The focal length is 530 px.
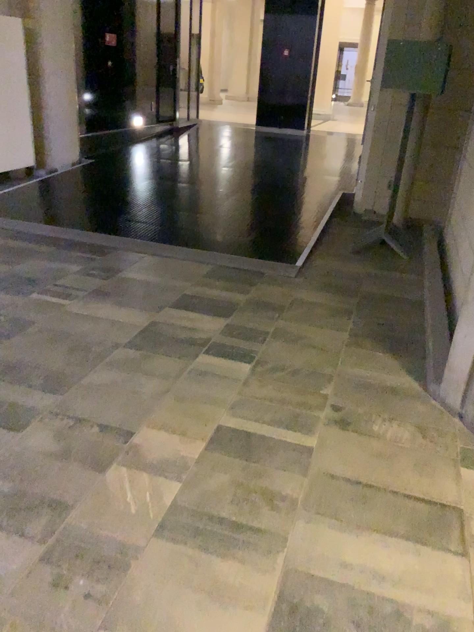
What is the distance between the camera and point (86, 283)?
388cm

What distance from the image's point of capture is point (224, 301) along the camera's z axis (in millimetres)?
3740

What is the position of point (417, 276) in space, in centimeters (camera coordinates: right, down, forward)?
(150, -27, 434)

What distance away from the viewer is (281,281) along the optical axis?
4156mm

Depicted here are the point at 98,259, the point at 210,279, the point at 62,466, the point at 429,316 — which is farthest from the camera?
the point at 98,259

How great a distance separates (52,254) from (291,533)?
3376 mm

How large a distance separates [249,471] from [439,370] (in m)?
1.32

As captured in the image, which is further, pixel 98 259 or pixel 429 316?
pixel 98 259

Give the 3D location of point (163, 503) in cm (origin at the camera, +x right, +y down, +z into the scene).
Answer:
(-27, 72, 195)

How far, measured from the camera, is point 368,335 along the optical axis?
336 centimetres

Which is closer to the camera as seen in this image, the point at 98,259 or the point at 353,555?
the point at 353,555

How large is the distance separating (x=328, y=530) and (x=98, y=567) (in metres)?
0.80

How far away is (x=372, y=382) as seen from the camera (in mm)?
2832

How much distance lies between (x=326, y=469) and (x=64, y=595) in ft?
3.58

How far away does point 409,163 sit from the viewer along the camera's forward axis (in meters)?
4.70

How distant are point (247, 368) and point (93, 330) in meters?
0.99

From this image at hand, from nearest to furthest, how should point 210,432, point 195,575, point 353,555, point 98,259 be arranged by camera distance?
point 195,575
point 353,555
point 210,432
point 98,259

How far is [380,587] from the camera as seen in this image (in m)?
1.68

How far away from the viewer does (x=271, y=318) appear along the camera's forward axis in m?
3.52

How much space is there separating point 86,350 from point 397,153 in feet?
11.0

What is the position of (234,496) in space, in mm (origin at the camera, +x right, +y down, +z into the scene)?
(-6, 714, 2004)

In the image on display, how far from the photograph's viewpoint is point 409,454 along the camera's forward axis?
2.29 meters

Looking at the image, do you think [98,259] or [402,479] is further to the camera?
[98,259]
